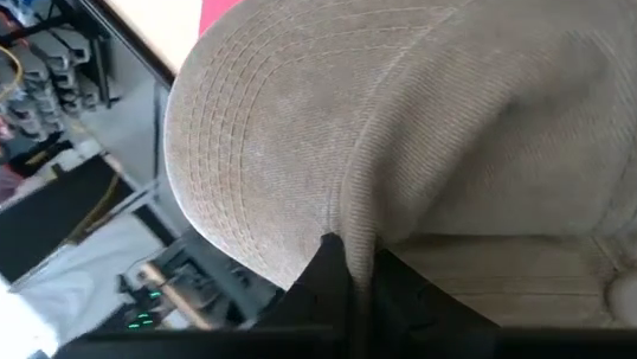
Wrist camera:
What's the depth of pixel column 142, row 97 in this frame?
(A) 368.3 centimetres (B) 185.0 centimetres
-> (A) 368.3 centimetres
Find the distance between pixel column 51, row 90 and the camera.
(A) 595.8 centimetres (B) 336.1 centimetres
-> (B) 336.1 centimetres
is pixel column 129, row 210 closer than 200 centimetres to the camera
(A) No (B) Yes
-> (A) No
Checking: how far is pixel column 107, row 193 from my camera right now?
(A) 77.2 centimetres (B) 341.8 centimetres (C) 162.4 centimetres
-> (B) 341.8 centimetres
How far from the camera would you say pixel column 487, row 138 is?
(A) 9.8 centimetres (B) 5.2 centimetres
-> (A) 9.8 centimetres
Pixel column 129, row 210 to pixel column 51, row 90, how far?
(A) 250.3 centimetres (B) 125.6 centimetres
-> (B) 125.6 centimetres
